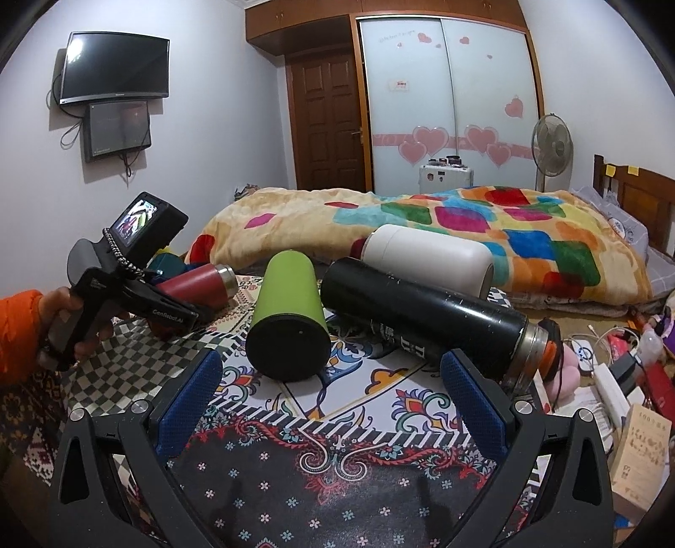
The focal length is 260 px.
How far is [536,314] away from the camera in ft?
1.616

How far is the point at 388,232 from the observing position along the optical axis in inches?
11.00

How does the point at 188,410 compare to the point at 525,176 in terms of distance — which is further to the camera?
the point at 525,176

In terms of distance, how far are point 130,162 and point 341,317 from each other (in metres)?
1.417

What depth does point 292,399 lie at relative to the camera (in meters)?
0.182

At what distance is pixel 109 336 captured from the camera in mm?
186

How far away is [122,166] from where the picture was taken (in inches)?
36.33

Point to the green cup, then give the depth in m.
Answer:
(291, 320), 0.176 m

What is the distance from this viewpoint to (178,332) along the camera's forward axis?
0.896 feet

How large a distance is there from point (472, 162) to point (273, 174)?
1.871 m

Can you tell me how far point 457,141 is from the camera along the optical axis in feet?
5.391

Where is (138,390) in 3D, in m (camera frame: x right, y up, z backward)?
(-0.183, -0.105, -0.182)

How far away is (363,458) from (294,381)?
0.087 metres

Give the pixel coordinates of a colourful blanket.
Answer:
[422, 224]

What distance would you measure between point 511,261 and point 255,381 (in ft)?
1.909

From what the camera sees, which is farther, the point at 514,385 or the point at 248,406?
the point at 248,406

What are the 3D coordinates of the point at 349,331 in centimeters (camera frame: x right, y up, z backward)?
(1.9, -5.1, -25.4)

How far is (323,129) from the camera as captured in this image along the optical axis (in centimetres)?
244.2

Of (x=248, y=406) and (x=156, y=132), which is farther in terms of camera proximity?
(x=156, y=132)
